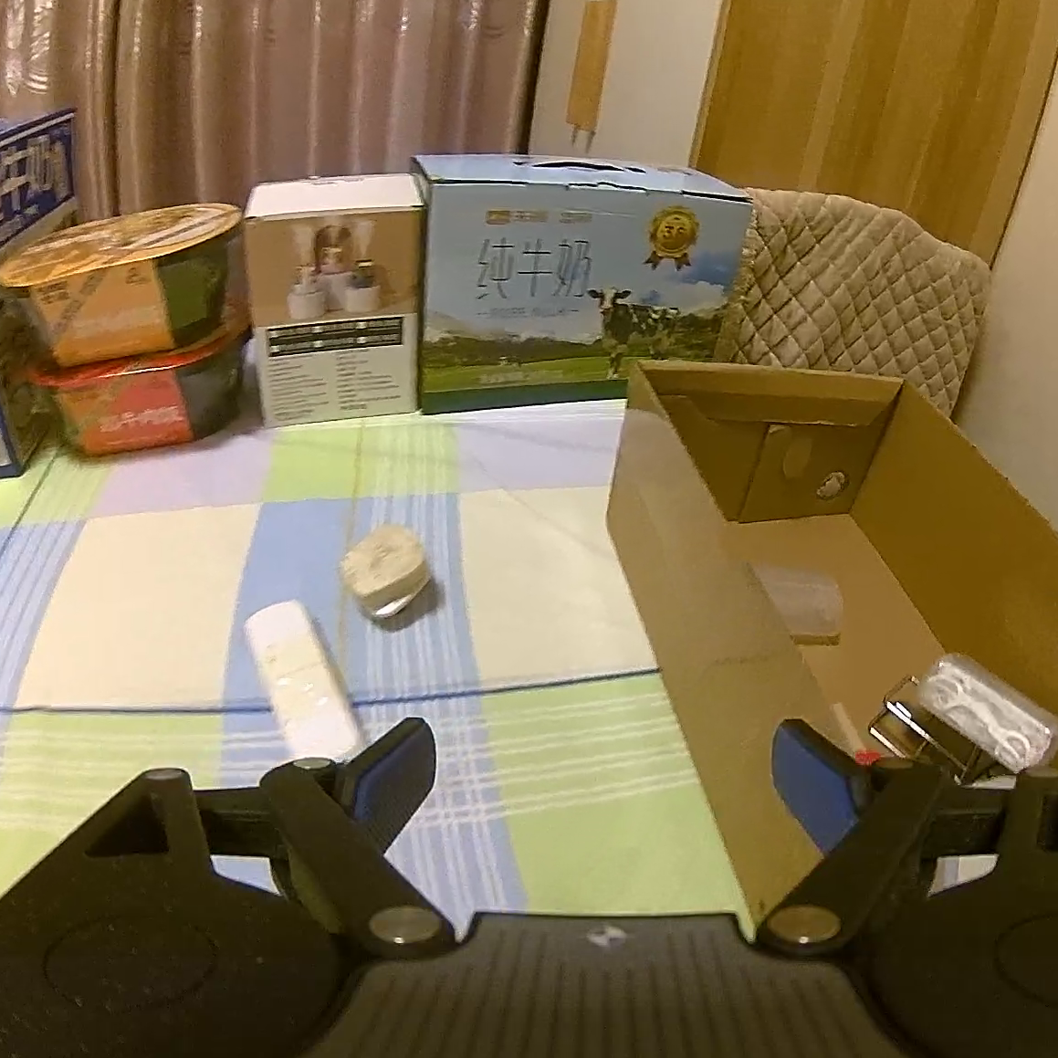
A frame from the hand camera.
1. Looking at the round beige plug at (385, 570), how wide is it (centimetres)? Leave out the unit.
5
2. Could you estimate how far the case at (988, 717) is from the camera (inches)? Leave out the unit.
12
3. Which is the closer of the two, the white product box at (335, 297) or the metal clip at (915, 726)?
metal clip
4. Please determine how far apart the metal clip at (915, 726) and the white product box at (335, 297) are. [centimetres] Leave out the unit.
49
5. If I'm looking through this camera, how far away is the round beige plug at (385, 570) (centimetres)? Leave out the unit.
37
